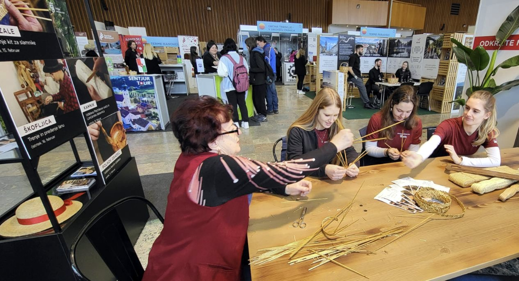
Next: overall length of the pink backpack at <239, 74>. (Unit: m)
=> 0.43
